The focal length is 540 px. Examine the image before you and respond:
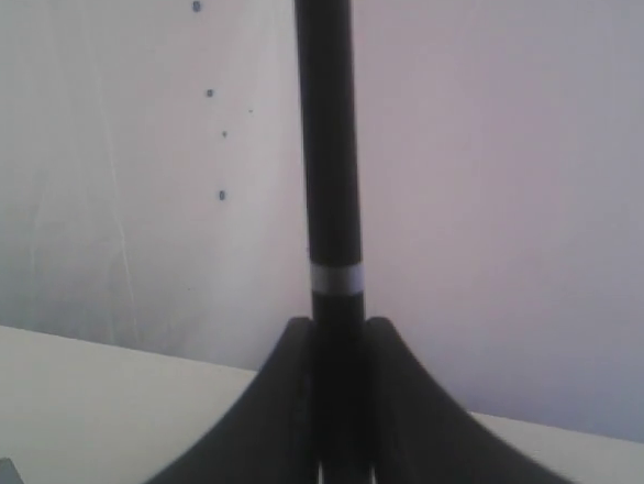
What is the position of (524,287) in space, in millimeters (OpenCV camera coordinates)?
(185, 41, 496)

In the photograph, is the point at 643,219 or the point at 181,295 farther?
the point at 181,295

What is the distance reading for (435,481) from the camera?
0.207 ft

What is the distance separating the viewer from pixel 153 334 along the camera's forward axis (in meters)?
0.685

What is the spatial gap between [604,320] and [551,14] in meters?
0.265

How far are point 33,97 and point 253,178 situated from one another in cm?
28.8

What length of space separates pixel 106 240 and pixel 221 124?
0.224 metres

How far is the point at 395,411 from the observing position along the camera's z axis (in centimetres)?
8.2

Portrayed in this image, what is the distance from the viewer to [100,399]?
488mm

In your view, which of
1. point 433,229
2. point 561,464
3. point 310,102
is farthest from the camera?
point 433,229

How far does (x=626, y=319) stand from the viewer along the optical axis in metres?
0.476

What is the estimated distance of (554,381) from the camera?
1.695ft

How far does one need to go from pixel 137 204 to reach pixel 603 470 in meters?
0.517

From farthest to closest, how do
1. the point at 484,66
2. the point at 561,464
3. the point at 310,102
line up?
the point at 484,66
the point at 561,464
the point at 310,102

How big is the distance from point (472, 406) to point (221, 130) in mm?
378

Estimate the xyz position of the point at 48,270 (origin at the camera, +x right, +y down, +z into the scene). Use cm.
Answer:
(-35.2, 3.6, 71.4)

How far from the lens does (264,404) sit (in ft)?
0.274

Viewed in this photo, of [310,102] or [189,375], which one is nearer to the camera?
[310,102]

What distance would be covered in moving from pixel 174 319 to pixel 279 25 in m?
0.365

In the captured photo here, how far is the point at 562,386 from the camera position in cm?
51.6

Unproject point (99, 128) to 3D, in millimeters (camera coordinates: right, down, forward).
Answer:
(-249, -128, 610)

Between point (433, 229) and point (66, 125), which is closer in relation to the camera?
point (433, 229)

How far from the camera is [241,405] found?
84 mm
